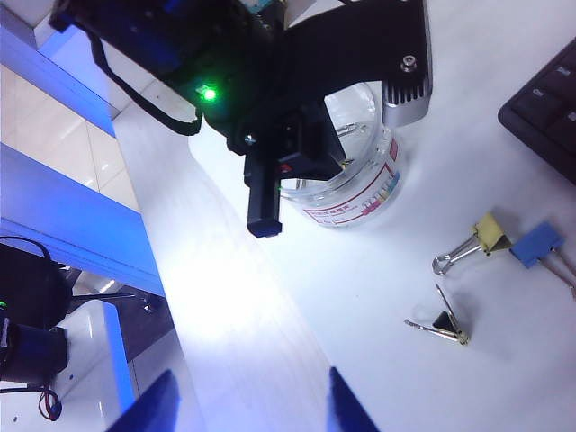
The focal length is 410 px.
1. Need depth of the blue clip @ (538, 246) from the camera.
About 24.1 cm.
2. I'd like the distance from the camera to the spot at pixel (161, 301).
About 144.1 cm.
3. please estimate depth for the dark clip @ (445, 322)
About 23.4 cm.
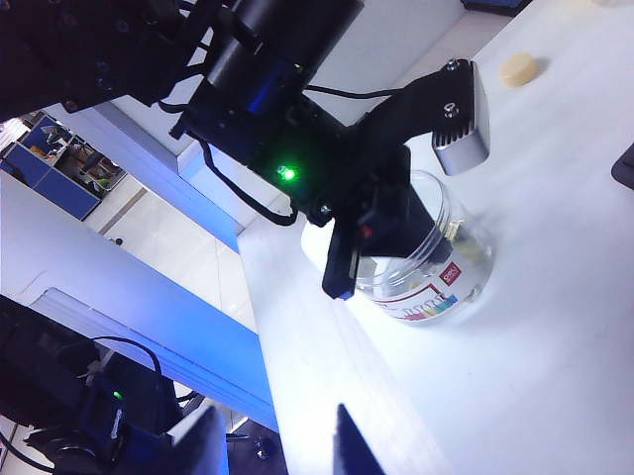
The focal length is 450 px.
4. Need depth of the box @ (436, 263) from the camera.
About 29.1 cm.
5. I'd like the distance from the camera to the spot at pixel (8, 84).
About 22.8 cm.
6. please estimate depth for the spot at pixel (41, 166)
About 463.0 cm.
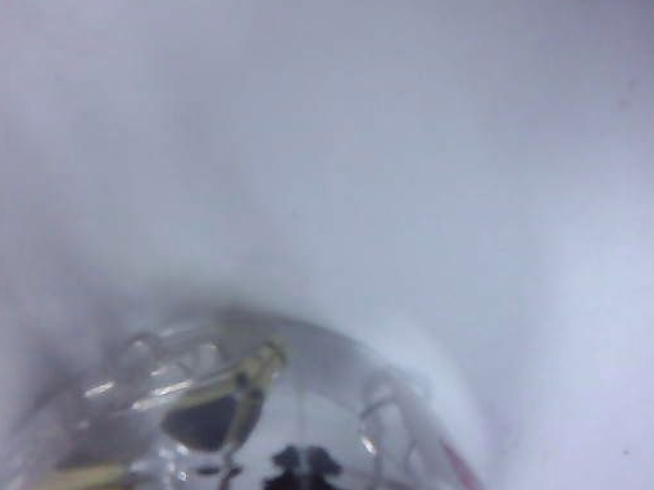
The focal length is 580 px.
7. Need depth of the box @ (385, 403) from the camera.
About 11.6 cm.
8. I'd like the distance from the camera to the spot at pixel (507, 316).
About 11.9 cm.
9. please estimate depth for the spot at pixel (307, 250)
About 11.3 cm.
